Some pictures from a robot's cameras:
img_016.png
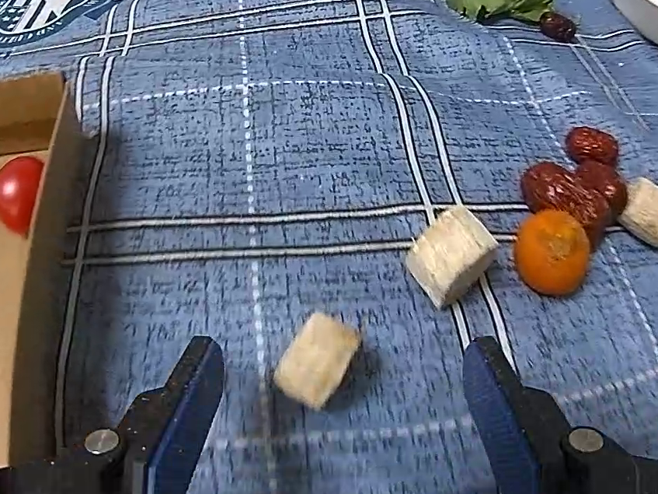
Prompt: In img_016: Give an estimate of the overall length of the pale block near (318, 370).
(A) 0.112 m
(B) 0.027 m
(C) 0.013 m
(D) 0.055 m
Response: B

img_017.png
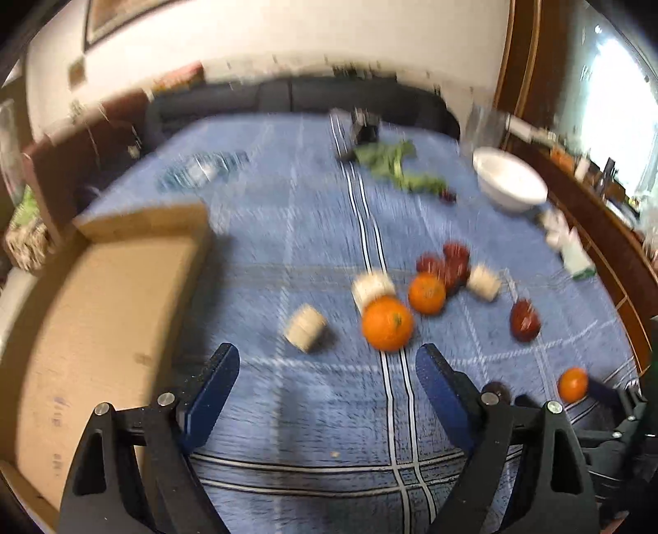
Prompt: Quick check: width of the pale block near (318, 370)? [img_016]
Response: 0.019 m

